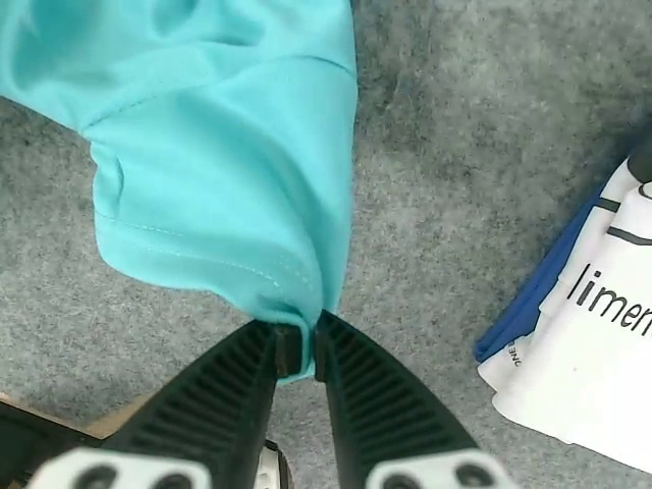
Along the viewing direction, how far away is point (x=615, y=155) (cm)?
Around 22.3 centimeters.
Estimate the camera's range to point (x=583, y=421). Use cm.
Around 23.0 centimeters.
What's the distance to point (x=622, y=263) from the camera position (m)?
Around 0.209 meters.
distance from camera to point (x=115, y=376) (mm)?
Around 258 millimeters.
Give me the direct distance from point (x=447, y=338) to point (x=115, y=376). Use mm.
Around 187 millimeters.
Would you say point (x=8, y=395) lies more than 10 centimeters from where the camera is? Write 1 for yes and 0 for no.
1
